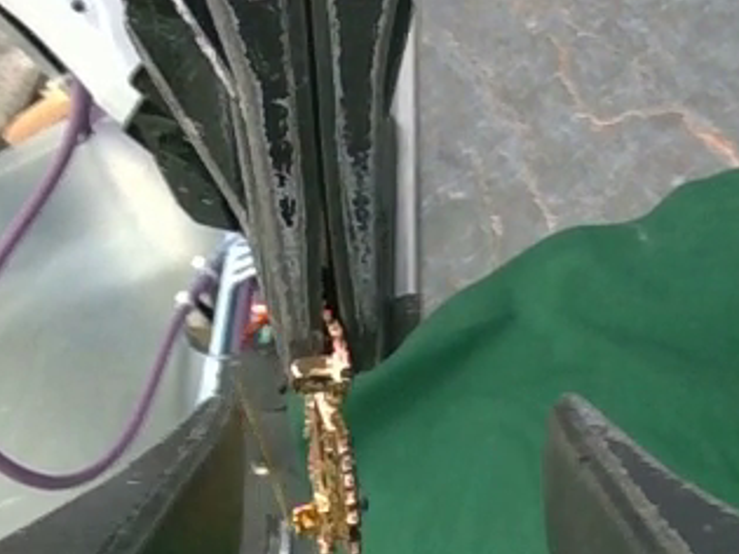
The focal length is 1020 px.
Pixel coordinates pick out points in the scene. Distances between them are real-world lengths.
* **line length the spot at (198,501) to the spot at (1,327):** 63.9 cm
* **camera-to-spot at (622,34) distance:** 54.1 cm
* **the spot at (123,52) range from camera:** 43.8 cm
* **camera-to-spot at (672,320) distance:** 40.7 cm
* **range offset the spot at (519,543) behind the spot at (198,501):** 27.5 cm
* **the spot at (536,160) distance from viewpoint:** 51.7 cm
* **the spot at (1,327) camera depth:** 70.2 cm
